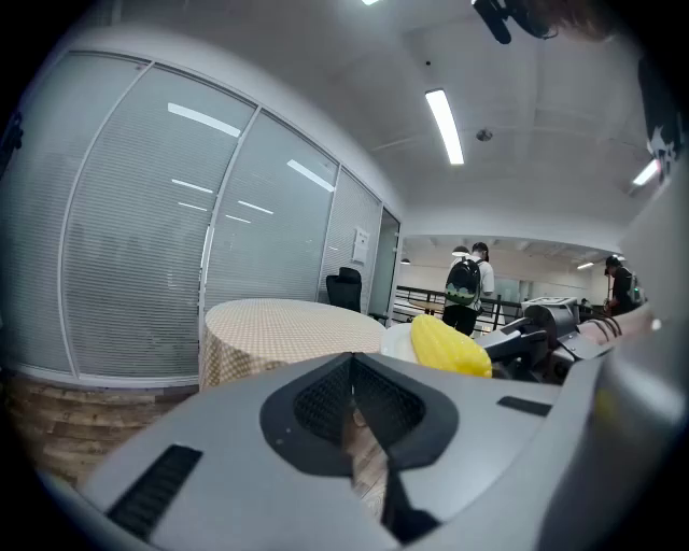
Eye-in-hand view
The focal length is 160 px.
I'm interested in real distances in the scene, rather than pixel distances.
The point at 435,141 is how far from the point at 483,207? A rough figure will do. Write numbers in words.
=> one hundred forty-six centimetres
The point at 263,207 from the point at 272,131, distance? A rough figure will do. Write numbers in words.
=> seventy-three centimetres
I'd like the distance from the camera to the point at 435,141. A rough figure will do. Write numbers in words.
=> two hundred three centimetres
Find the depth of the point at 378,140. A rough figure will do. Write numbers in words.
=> two hundred thirty centimetres
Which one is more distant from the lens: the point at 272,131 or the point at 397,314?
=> the point at 397,314
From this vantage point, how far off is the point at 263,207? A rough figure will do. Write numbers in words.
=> one hundred twenty centimetres
